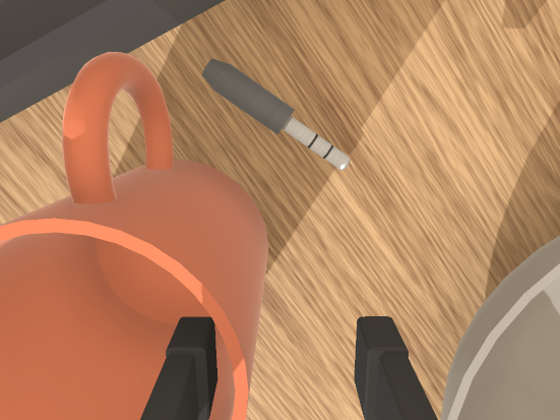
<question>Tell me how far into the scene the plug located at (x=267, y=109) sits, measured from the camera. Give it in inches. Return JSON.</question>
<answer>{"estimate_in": 6.3}</answer>
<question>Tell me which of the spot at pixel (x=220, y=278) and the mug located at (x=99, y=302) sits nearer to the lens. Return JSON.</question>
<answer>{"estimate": "spot at pixel (x=220, y=278)"}</answer>
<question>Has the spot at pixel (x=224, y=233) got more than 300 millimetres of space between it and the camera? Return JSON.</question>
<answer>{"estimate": false}</answer>
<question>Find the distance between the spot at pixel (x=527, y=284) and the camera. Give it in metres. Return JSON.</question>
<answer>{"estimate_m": 0.126}</answer>
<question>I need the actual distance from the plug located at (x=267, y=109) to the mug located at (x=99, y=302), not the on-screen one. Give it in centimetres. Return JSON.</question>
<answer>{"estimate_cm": 10.6}</answer>
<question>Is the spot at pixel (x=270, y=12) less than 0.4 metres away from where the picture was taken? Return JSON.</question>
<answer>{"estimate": true}</answer>
